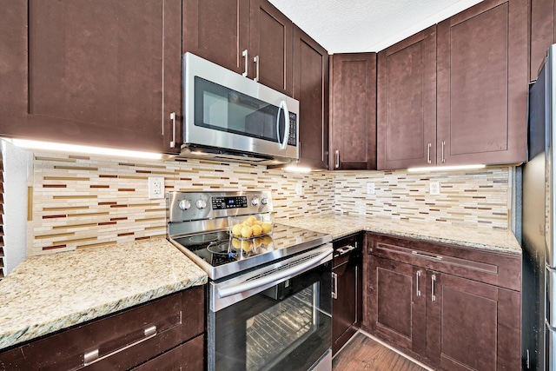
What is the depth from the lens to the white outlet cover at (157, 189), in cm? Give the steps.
Edge pixels: (155, 176), (155, 199)
True size across the view ≈ 12.6 cm
Apparent size = 199 - 176 = 23 px
Focal length ≈ 230 px
Depth = focal length × true size / apparent size = 230 × 12.6 / 23 = 126.0 cm
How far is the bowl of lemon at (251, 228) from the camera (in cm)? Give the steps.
Edge pixels: (230, 231), (271, 222)
True size across the view ≈ 23.8 cm
Apparent size = √((271 - 230)² + (231 - 222)²) = 42 px
Depth = focal length × true size / apparent size = 230 × 23.8 / 42 = 130.3 cm
